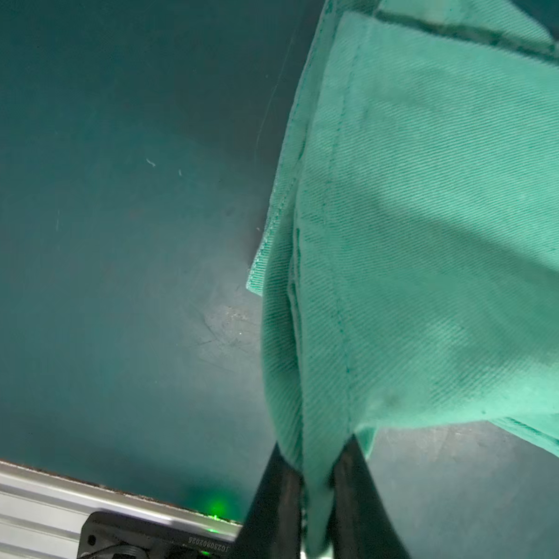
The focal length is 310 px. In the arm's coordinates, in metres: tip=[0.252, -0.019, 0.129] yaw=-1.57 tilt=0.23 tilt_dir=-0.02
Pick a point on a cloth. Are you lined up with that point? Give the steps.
Cloth: pixel (514, 259)
Spot straight below the gripper: (321, 451)
Gap right in the picture ≈ 0.108 m
Gap up in the picture ≈ 0.037 m
Picture right, in the arm's axes = (cos(yaw), sin(yaw)) = (cos(-1.57), sin(-1.57)) = (0.001, -1.000)
Picture up, in the arm's axes = (-sin(yaw), cos(yaw)) = (1.000, 0.001)
Move = gap right · picture right + gap up · picture up = 0.108 · (0.001, -1.000) + 0.037 · (1.000, 0.001) = (0.037, -0.108) m
Target = tip + move = (0.252, -0.019) + (0.037, -0.108) = (0.289, -0.127) m
Length of the move = √(0.037² + (-0.108)²) = 0.114 m
Lined up (within 0.02 m)? 0.114 ≥ 0.02, so no
